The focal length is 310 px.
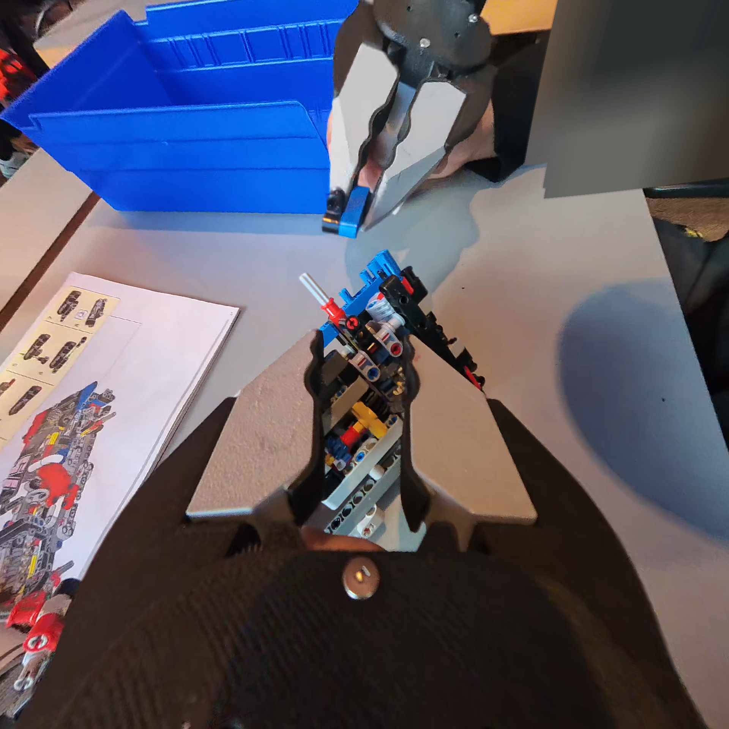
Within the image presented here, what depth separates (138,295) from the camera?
0.29m

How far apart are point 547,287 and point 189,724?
11.07 inches

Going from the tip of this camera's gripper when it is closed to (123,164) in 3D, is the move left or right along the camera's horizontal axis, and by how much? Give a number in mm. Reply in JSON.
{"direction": "left", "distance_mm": 228}

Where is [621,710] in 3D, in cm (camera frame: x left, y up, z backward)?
(-3.2, -4.3, -3.8)

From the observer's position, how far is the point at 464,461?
74 millimetres

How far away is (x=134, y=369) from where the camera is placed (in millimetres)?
253

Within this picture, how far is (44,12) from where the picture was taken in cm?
42.0

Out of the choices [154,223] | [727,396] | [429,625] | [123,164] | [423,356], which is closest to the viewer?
[429,625]

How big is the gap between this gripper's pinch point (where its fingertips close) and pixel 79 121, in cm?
31.7

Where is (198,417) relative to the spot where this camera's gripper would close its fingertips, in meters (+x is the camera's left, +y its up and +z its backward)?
(0.125, -0.055, -0.079)

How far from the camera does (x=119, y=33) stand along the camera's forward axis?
0.34 metres

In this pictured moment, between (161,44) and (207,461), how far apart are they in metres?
0.53

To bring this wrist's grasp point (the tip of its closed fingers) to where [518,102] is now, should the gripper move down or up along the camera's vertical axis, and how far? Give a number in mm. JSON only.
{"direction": "up", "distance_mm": 205}

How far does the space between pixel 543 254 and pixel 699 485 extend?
0.18 m

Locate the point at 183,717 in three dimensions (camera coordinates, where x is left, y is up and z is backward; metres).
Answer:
(0.022, -0.043, -0.037)

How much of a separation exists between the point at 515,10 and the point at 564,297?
33.7 cm

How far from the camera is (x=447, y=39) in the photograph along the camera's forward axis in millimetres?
174

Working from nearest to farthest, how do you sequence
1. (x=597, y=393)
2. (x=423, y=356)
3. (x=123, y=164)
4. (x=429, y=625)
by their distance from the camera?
(x=429, y=625) → (x=423, y=356) → (x=597, y=393) → (x=123, y=164)

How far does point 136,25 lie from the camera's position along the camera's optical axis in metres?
0.35

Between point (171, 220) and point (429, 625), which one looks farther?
point (171, 220)

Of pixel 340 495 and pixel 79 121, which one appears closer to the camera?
pixel 340 495

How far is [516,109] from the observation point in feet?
0.85

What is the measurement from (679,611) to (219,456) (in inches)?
8.98

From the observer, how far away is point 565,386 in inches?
8.09

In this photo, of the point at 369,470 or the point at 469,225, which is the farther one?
the point at 469,225

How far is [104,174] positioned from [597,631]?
0.46m

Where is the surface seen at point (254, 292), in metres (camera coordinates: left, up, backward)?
(0.099, 0.065, -0.277)
